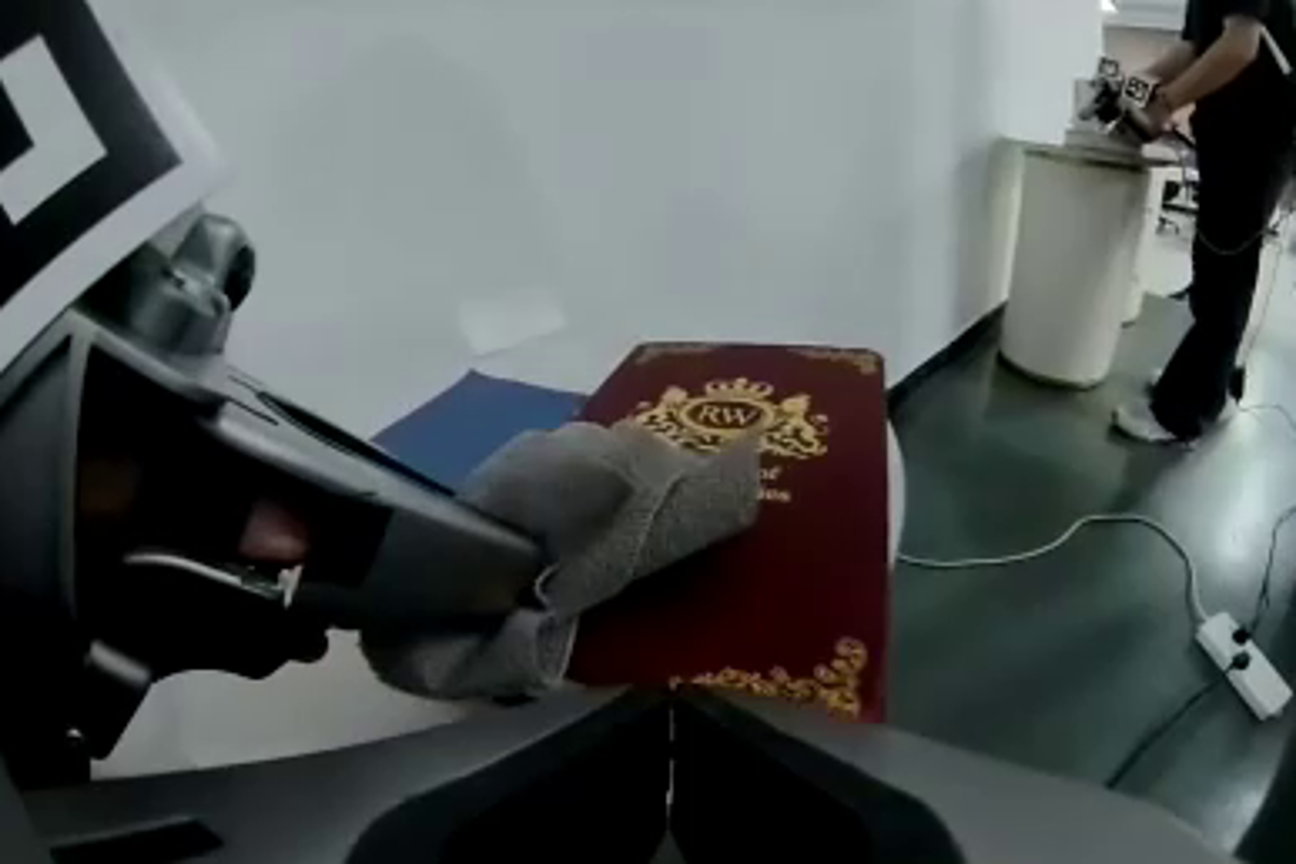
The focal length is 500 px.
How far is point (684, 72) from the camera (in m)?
0.654
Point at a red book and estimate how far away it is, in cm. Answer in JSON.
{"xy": [781, 614], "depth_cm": 14.7}
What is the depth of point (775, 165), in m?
0.827
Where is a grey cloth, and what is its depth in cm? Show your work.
Pixel: (611, 500)
Edge pixels: (489, 458), (605, 601)
Apparent span = √((605 - 489)² + (601 - 458)²) = 184 px
Real span ≈ 5.9 cm
Depth = focal length · real span / apparent span = 500 · 5.9 / 184 = 16.0 cm
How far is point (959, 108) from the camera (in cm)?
115.5
